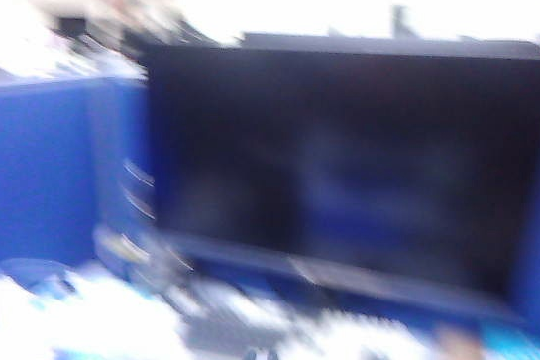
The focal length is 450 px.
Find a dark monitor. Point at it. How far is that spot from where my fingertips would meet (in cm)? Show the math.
Where the fingertips would meet: at (260, 353), depth ≈ 9.6 cm
Dark monitor: at (390, 164), depth ≈ 63.0 cm
Forward = object depth − fingertip depth = 63.0 − 9.6 = 53.4 cm
Right of the fingertips ≈ 13.2 cm
Down from the fingertips ≈ -5.7 cm
Total distance = √(forward² + right² + down²) = √(53.4² + 13.2² + (-5.7)²) = 55.3 cm
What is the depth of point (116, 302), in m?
0.834
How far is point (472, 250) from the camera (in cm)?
63.8
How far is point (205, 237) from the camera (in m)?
0.773
